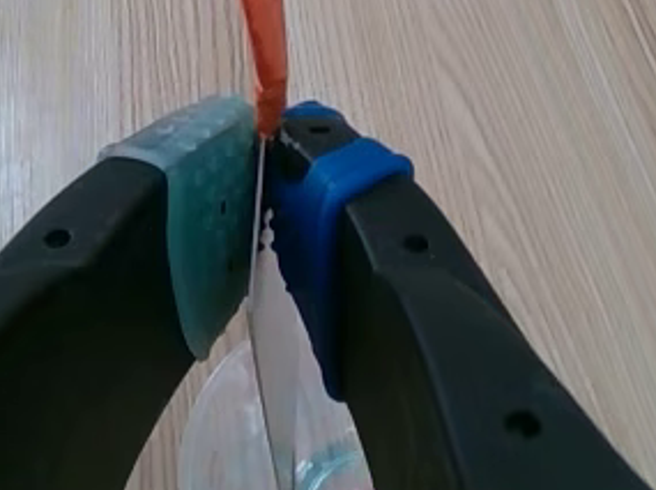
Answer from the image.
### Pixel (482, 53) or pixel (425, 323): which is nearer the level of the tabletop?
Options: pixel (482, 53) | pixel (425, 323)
pixel (482, 53)

